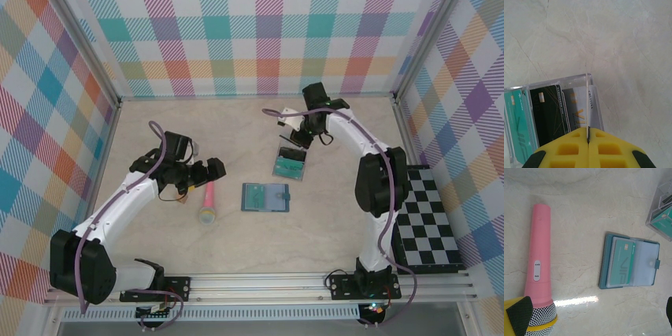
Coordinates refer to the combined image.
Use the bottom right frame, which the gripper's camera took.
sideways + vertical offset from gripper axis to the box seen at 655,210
0.125 metres to the right; 0.024 metres up.
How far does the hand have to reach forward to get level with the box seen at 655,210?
About 0.240 metres.
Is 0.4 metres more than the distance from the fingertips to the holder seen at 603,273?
Yes.
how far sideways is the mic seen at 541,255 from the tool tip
0.073 metres to the left.
